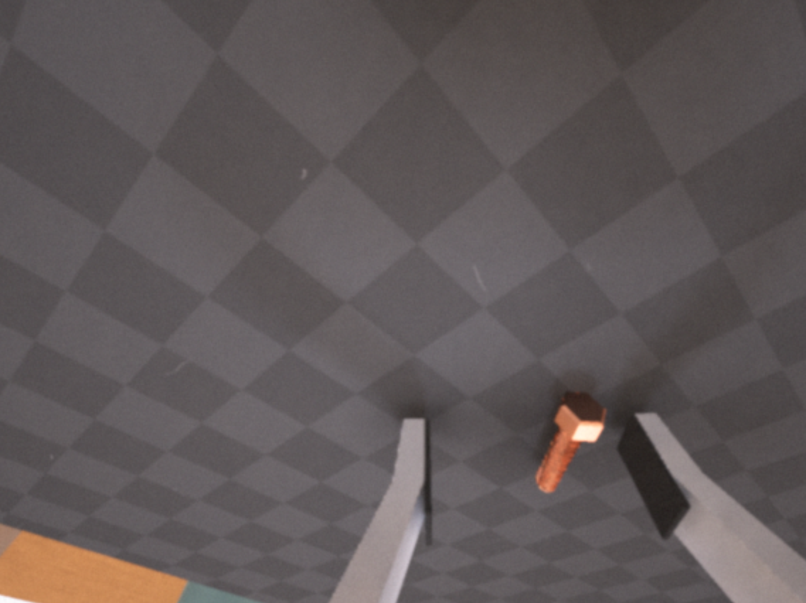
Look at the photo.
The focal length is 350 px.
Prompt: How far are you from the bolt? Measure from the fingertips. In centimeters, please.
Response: My estimate: 1.9 cm.

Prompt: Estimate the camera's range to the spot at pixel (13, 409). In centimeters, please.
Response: It's about 12.3 cm away.

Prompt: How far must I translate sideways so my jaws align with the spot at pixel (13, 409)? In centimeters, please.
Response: I'd say 18.0 cm left.

